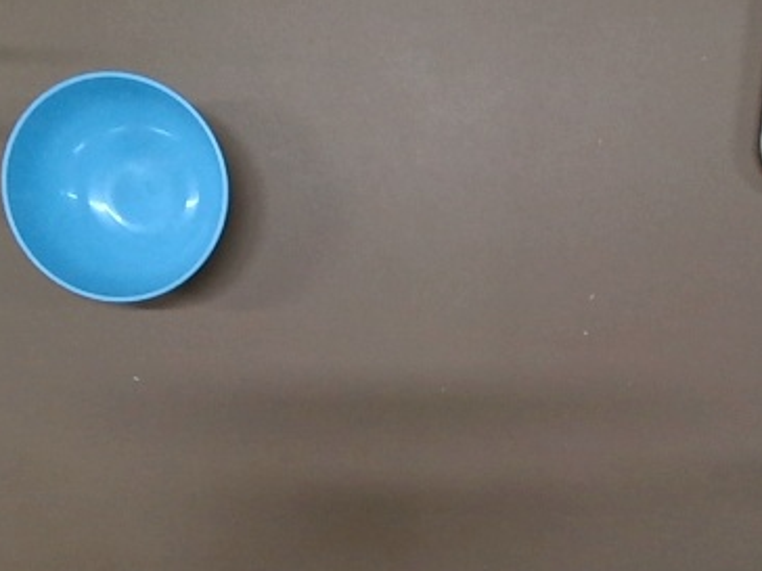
Am I right that the blue bowl is wider than 70 millimeters? Reply YES or NO.

YES.

Can you tell how far the blue bowl is from the camera, in millimeters?

About 524 millimeters.

